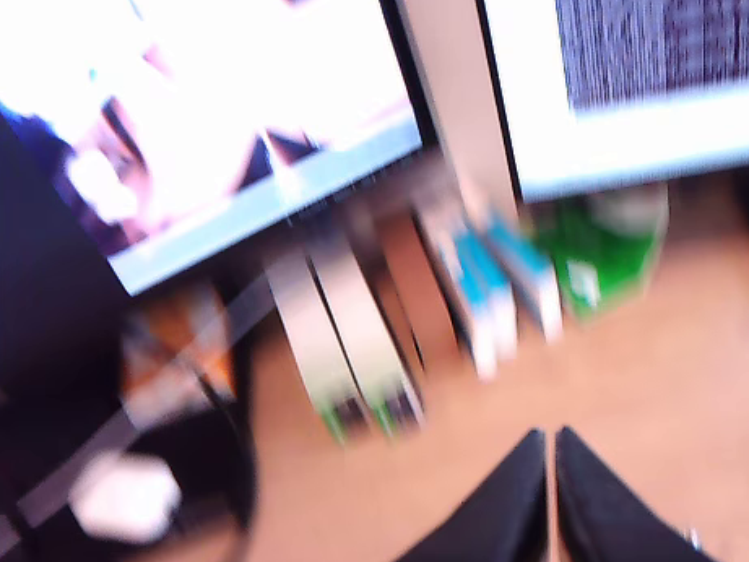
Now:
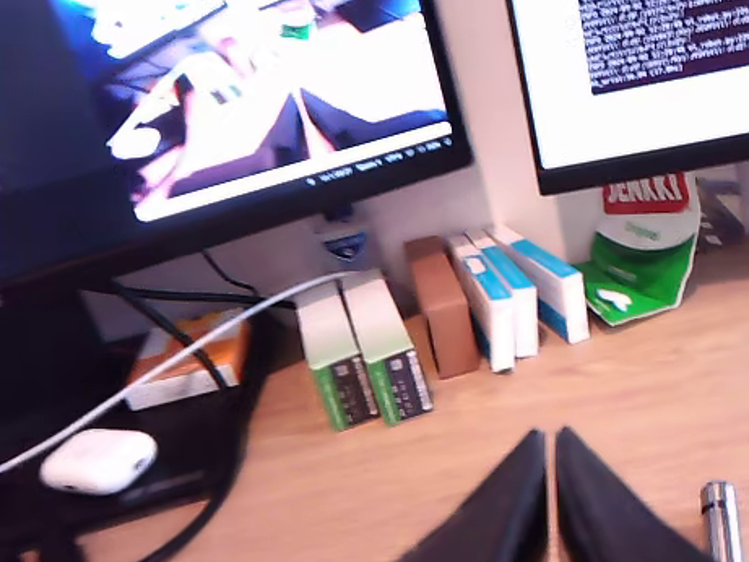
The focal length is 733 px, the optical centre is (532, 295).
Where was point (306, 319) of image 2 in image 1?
[293, 327]
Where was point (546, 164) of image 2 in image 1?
[524, 186]
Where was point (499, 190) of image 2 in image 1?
[465, 162]
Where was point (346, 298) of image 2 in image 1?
[328, 297]
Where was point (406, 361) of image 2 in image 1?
[402, 390]
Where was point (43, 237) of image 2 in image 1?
[34, 325]
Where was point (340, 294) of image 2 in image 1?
[319, 288]
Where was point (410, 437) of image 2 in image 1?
[410, 452]
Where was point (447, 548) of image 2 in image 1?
on the gripper
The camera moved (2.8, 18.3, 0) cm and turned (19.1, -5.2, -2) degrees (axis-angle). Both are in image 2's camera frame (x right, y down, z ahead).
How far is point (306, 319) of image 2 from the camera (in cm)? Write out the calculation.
Match in image 1: (293, 327)
Lens distortion: small
With the camera's turn undone = (293, 327) rotated by (-19.1, 5.2, 2) degrees = (346, 573)
Parallax in y = 573 - 319 = 254 px
Pixels from centre = 573 - 295 = 278 px
Depth = (focal length × move down - pixels from centre × move ahead) / parallax = (733 × 18.3 - 278 × 0) / 254 = (13413.9 - 0) / 254 = 13413.9 / 254 = 52.8 cm
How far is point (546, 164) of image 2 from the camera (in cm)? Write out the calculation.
Match in image 1: (524, 186)
Lens distortion: small
With the camera's turn undone = (524, 186) rotated by (-19.1, 5.2, 2) degrees = (591, 434)
Parallax in y = 434 - 164 = 270 px
Pixels from centre = 434 - 295 = 139 px
Depth = (focal length × move down - pixels from centre × move ahead) / parallax = (733 × 18.3 - 139 × 0) / 270 = (13413.9 - 0) / 270 = 13413.9 / 270 = 49.7 cm
